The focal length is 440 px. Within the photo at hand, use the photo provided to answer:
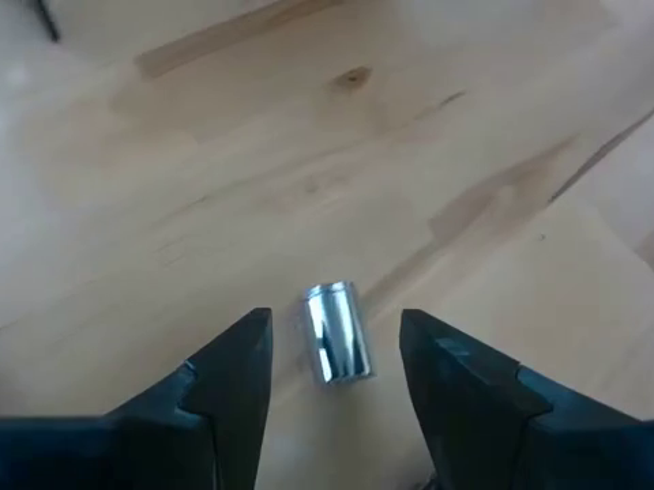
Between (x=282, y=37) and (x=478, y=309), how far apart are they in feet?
0.40

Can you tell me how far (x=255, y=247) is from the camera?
134mm

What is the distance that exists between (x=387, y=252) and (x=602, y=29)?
17.5cm

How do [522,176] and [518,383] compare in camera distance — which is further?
[522,176]

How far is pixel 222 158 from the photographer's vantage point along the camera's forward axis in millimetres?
143

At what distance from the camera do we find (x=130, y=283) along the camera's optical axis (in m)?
0.12

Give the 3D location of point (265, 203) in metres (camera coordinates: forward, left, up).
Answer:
(0.140, 0.020, 0.013)

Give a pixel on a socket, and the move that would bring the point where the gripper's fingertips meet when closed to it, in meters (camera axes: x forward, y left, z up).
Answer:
[334,334], offset (0.007, 0.001, -0.003)

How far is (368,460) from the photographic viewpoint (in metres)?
0.12

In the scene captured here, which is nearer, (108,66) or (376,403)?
(376,403)

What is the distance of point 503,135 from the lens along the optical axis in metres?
0.18

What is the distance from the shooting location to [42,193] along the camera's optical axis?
0.12m

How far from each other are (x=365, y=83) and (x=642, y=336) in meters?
0.13

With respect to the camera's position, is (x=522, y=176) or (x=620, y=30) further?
(x=620, y=30)

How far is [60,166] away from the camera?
5.04 inches

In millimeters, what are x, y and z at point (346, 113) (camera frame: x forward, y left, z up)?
(162, -7, 48)

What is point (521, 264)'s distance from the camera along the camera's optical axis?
15.5 cm
